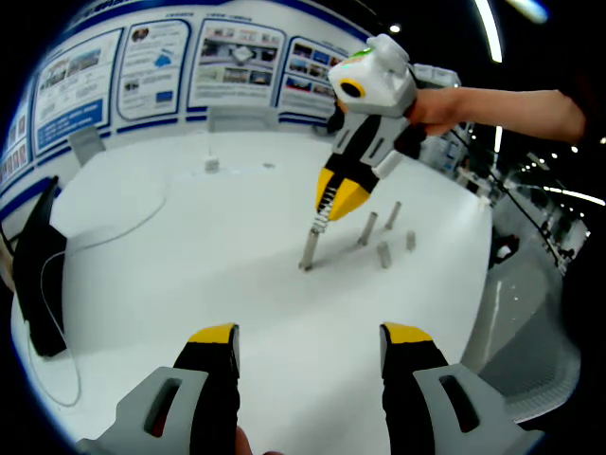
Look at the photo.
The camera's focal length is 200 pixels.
The range from the camera to the spot at pixel (318, 343) is 175 mm.
The estimated depth of the spot at pixel (241, 235) from the camera is 281 mm.
The distance from the camera to the spot at pixel (203, 157) comes out to 520 mm.
The spot at pixel (450, 246) is farther from the camera than the spot at pixel (249, 317) by 203 mm.
The vector from the spot at pixel (241, 235) to the spot at pixel (203, 157) has a length of 396 mm.
